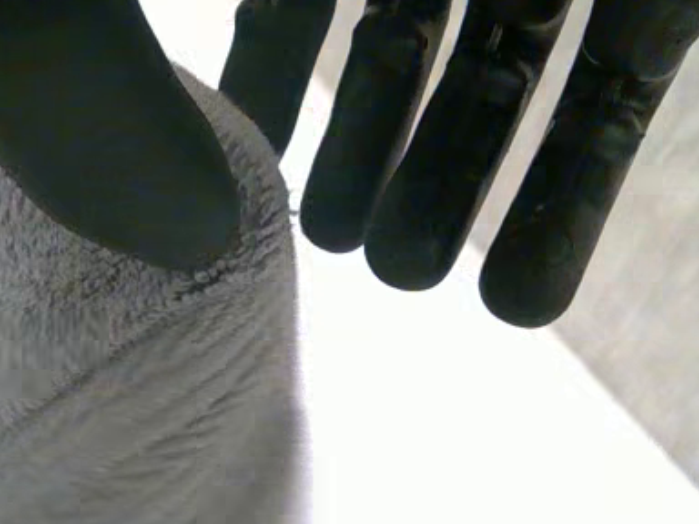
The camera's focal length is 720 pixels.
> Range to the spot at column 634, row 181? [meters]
0.601 meters
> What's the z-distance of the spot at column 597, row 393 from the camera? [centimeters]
62.1 centimeters
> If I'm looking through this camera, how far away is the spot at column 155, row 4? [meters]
0.689 meters
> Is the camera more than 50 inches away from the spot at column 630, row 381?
No
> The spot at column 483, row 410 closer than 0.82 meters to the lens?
Yes
